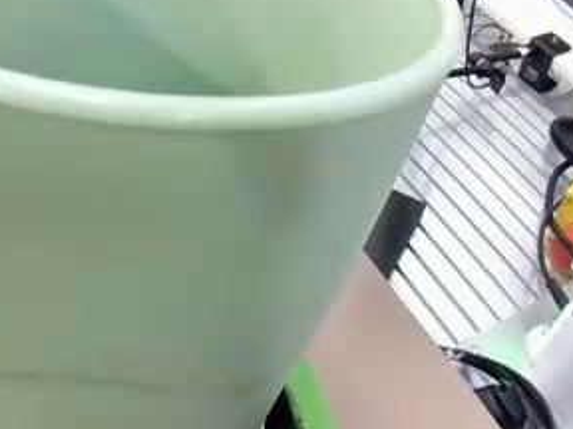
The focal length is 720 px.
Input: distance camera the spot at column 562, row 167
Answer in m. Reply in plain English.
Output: Along the camera's viewing axis, the spot at column 562, row 167 is 0.843 m out.
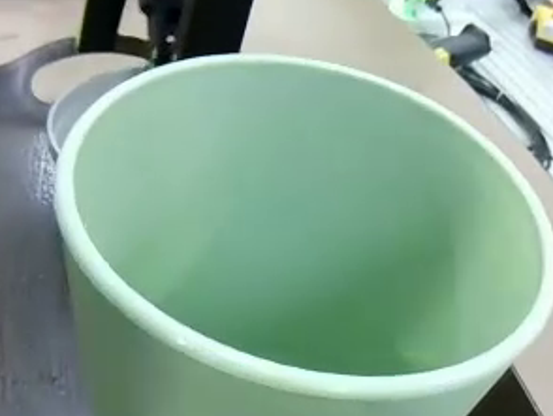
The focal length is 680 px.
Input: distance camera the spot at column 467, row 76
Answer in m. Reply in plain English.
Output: Along the camera's viewing axis, the spot at column 467, row 76 is 0.895 m out.
